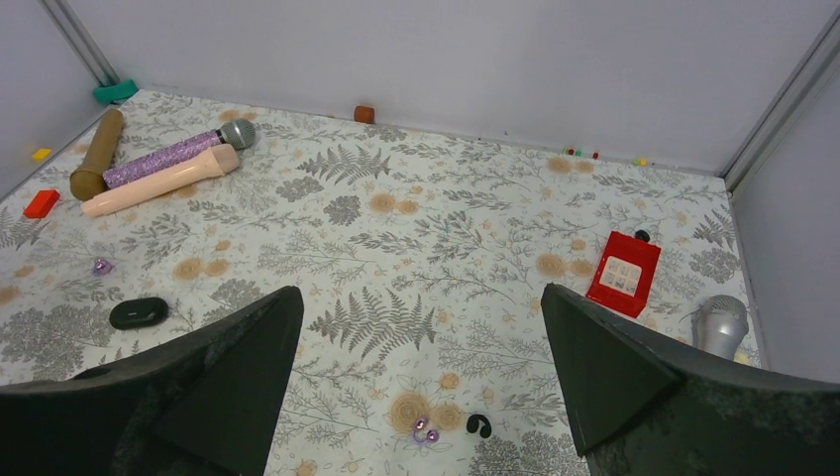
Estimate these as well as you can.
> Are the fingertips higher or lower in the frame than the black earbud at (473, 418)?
In the frame, the fingertips appear higher than the black earbud at (473, 418).
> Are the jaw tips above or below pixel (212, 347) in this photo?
The jaw tips appear above pixel (212, 347) in the photo.
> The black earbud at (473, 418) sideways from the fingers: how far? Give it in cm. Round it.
The arm's lateral step to align the jaws with the black earbud at (473, 418) is 5 cm to the right.
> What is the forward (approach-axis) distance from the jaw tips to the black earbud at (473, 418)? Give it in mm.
In the pointing direction, the distance still to close between the jaws and the black earbud at (473, 418) is 65 mm.
